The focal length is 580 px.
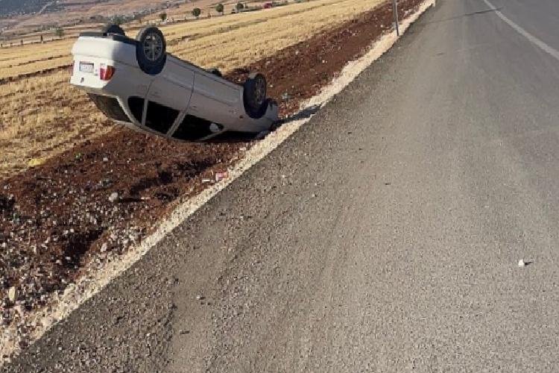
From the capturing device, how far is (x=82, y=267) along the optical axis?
5809 mm

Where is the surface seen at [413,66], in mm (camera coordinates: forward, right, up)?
(13484, 3127, 2796)

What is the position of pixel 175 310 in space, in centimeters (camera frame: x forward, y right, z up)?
(439, -79, -94)

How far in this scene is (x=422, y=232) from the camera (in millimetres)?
4879

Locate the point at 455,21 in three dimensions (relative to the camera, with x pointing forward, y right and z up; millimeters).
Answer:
(23516, 7156, 6730)

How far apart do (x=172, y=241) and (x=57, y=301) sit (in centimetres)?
115

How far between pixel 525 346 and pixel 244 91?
726 cm

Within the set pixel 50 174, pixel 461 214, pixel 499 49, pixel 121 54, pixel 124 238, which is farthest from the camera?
pixel 499 49

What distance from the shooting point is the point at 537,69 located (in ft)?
35.1

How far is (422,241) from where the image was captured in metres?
4.73

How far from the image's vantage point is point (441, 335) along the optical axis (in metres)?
3.57

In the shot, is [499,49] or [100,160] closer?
[100,160]

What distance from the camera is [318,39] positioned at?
2647 centimetres

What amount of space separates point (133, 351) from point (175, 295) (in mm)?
709

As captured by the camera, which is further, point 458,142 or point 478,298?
point 458,142

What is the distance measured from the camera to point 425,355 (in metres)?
3.41

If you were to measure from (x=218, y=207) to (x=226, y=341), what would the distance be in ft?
8.26

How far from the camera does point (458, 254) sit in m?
4.42

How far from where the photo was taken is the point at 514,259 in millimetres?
4230

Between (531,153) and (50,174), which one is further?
(50,174)

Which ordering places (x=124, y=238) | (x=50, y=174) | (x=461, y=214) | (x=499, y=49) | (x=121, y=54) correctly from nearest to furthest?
(x=461, y=214) < (x=124, y=238) < (x=121, y=54) < (x=50, y=174) < (x=499, y=49)

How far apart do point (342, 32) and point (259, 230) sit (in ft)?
77.3

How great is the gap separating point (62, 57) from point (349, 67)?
3186 cm
